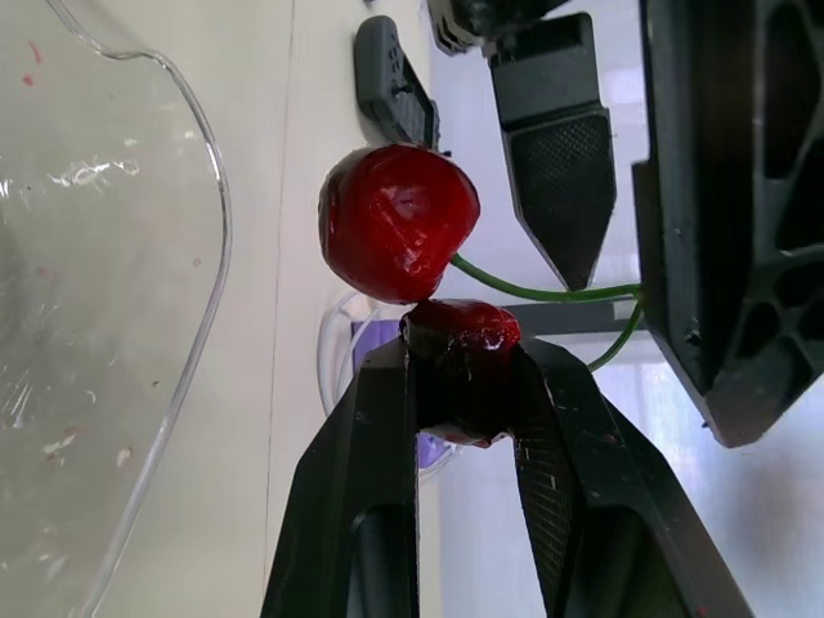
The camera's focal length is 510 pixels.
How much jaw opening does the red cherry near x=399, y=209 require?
The red cherry near x=399, y=209: about 2.6 cm.
